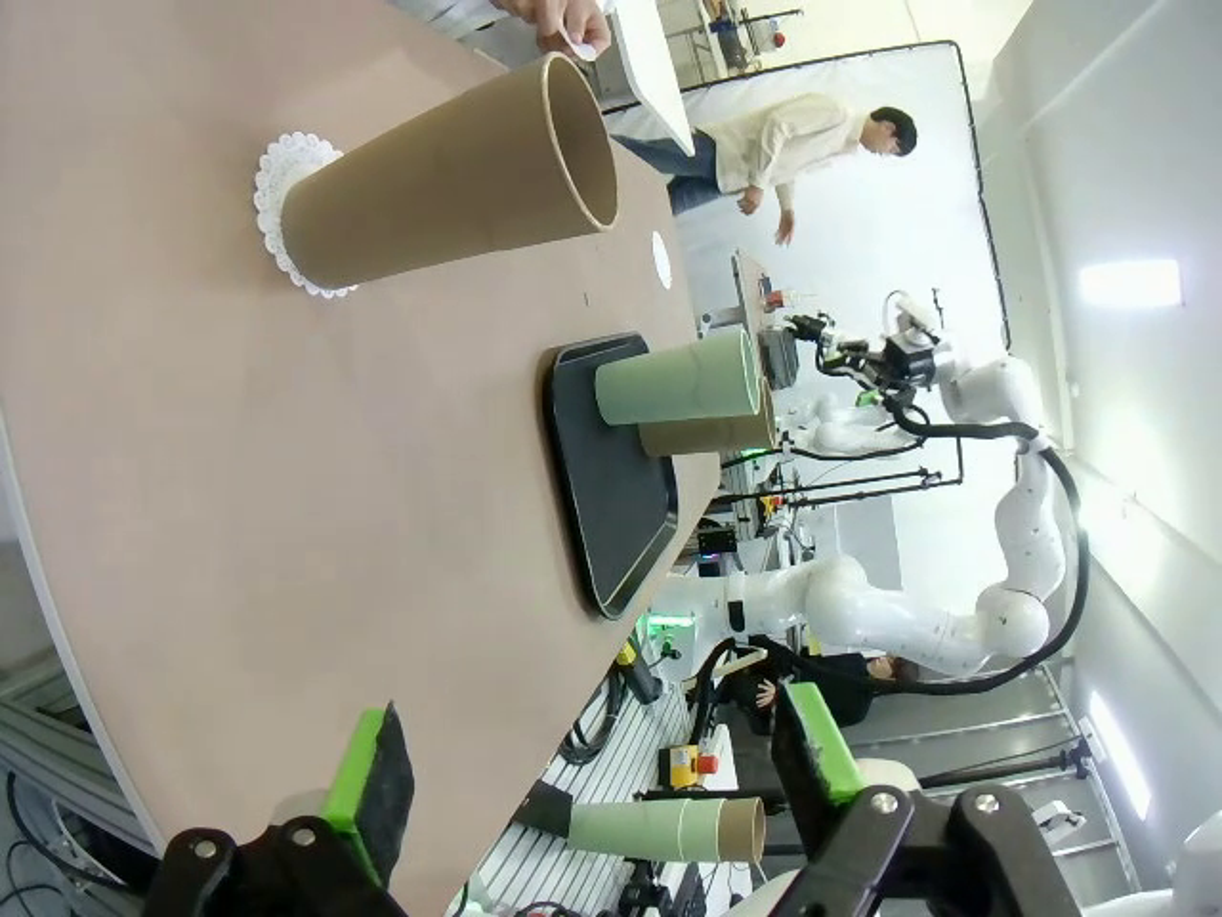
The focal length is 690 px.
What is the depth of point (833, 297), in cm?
351.7
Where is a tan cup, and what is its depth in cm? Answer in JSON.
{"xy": [506, 167], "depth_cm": 26.3}
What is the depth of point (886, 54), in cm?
295.1
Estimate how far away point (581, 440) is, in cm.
65.2
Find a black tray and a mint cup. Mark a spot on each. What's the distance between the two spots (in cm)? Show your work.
Black tray: at (621, 495), depth ≈ 73.6 cm
Mint cup: at (707, 377), depth ≈ 65.4 cm
Offset in the image plane ≈ 14.1 cm
Depth offset = 73.6 − 65.4 = 8.2 cm
Total distance = √(offset in the image plane² + depth offset²) = √(14.1² + 8.2²) = 16.3 cm
